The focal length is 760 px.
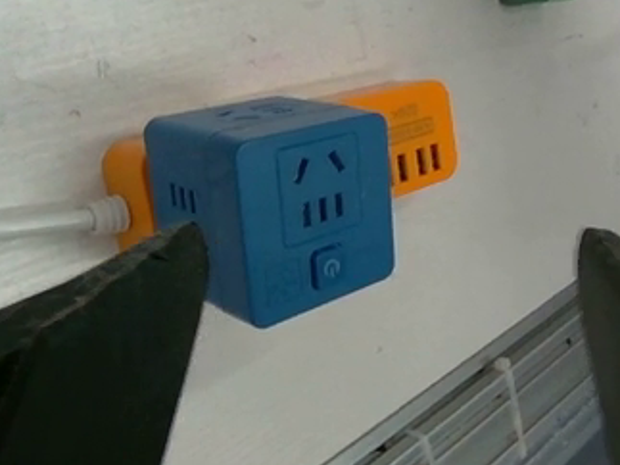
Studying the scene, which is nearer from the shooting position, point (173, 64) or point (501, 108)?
point (173, 64)

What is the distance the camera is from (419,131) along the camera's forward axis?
34.6 cm

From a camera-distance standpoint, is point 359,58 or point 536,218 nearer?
point 359,58

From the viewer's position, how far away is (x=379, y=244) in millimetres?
258

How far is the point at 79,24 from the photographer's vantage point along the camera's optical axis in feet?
0.925

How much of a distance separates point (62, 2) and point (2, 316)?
0.662 ft

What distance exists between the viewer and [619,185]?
0.511 m

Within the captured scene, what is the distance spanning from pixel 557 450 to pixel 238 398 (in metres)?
0.258

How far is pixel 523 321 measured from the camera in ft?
1.512

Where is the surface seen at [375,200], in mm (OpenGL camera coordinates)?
(22, 11, -253)

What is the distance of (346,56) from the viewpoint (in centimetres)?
35.5

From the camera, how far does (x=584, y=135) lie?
48.0 cm

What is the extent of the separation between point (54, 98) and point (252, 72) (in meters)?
0.083

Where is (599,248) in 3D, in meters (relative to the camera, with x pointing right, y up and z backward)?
(0.050, -0.003, -0.125)

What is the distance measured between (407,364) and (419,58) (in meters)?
0.160

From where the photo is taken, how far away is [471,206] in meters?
0.419

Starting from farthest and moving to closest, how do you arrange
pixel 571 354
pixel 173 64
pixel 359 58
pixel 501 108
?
pixel 571 354 → pixel 501 108 → pixel 359 58 → pixel 173 64

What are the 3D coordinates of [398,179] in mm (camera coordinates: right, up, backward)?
(41, 24, -343)

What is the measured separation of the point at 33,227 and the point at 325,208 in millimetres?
108

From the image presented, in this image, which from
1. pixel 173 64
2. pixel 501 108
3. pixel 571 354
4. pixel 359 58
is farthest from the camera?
pixel 571 354

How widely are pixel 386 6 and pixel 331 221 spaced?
16.7cm

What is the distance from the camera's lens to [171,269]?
137 millimetres

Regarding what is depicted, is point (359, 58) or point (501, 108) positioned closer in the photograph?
point (359, 58)
